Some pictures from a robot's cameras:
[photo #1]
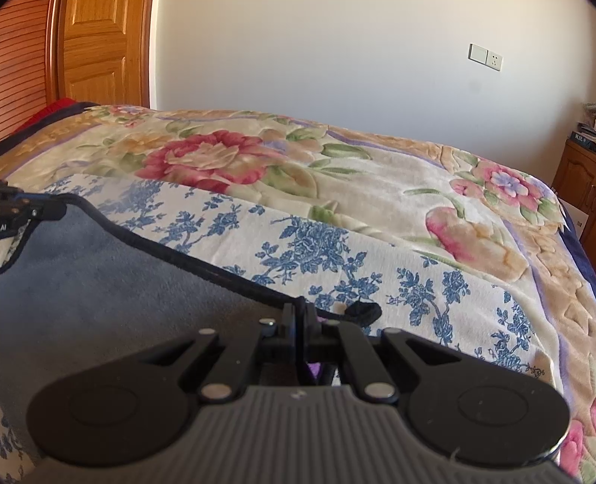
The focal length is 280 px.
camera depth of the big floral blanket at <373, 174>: 46.5 cm
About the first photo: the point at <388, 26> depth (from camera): 96.4 cm
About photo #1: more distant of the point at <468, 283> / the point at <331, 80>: the point at <331, 80>
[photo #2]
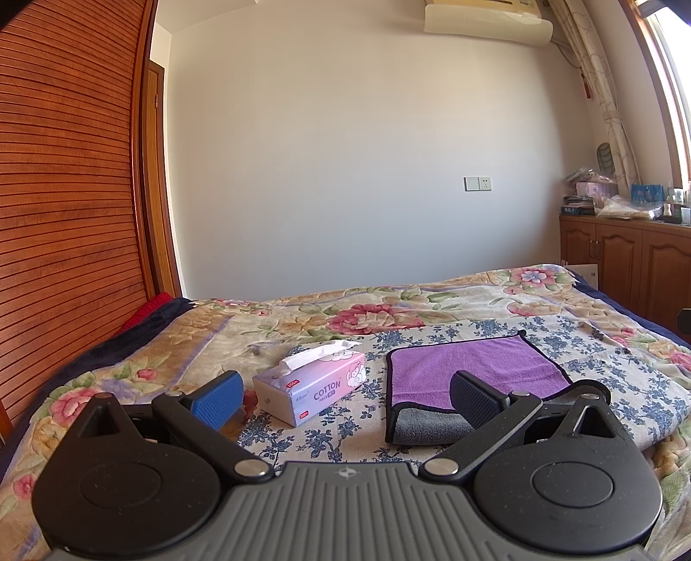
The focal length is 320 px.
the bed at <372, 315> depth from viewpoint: 94.7 cm
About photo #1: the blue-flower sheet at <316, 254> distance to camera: 24.5 cm
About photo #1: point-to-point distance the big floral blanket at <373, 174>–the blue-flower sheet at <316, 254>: 28.0 cm
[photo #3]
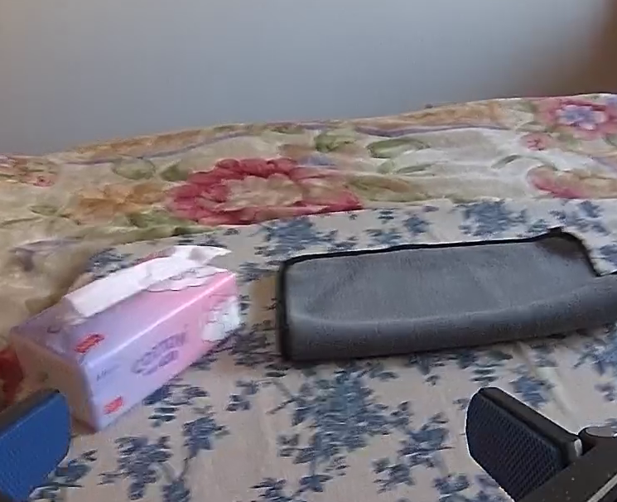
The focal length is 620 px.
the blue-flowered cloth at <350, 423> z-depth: 39.2 cm
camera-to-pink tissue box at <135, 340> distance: 39.9 cm
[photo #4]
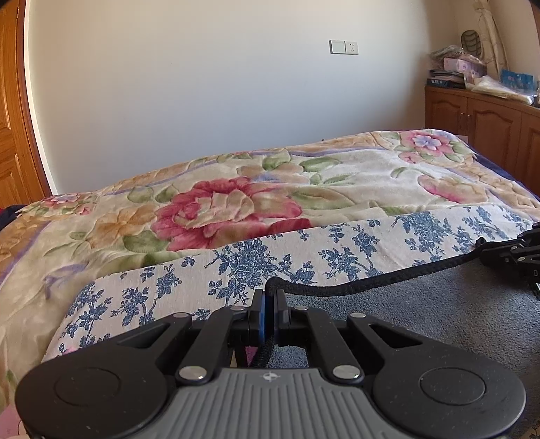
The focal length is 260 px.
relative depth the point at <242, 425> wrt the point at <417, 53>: -119.8 cm
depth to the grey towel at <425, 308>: 17.9 cm
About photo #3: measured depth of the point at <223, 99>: 182.3 cm
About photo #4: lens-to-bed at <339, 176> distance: 54.1 cm
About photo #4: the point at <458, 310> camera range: 16.7 cm
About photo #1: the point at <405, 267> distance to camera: 23.8 cm
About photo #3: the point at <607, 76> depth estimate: 188.0 cm
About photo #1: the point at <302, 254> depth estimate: 24.4 cm
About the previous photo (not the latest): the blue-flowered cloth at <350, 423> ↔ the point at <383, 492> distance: 6.7 cm
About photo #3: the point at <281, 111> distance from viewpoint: 185.6 cm
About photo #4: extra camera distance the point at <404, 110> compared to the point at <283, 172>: 84.8 cm
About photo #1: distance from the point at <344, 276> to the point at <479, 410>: 18.5 cm
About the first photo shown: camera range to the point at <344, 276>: 22.6 cm
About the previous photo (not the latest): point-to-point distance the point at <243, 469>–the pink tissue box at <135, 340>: 11.4 cm
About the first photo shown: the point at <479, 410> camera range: 4.2 cm
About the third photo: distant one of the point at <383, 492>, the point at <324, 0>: the point at <324, 0>
